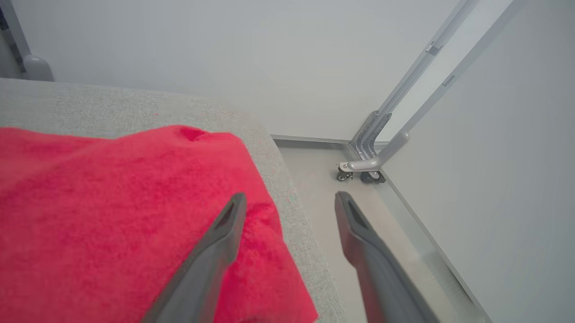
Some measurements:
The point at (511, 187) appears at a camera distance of 45 cm.
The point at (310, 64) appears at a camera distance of 58 cm.
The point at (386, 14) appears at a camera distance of 52 cm.
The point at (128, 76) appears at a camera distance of 49 cm.
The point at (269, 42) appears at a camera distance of 51 cm.
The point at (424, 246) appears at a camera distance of 71 cm.
